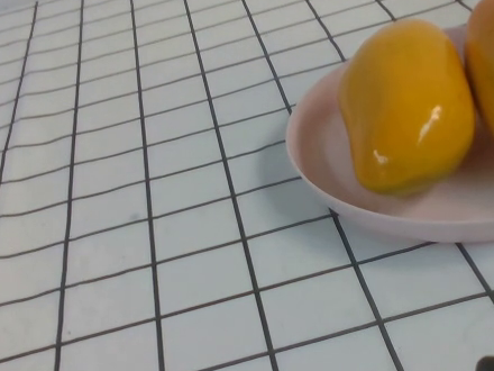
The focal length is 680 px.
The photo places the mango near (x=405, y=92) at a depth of 31.6cm.
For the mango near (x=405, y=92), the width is 6.2cm.
